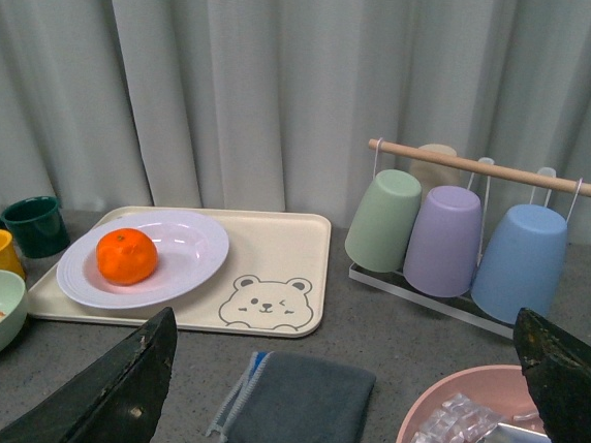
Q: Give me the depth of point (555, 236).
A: 36 cm
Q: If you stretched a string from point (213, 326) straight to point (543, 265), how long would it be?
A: 34 cm
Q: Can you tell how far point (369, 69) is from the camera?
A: 54 cm
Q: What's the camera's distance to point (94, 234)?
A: 61 cm
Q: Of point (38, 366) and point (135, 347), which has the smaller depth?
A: point (135, 347)
